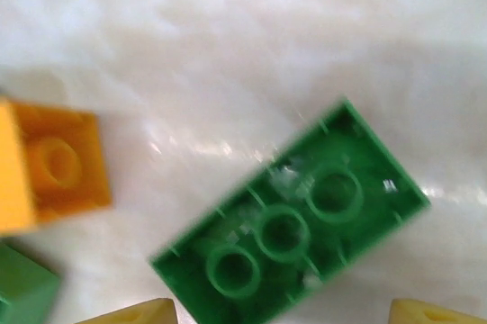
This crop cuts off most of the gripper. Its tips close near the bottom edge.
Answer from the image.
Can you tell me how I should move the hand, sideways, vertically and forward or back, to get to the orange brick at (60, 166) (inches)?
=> 2.4in to the left; 1.4in up; 0.8in forward.
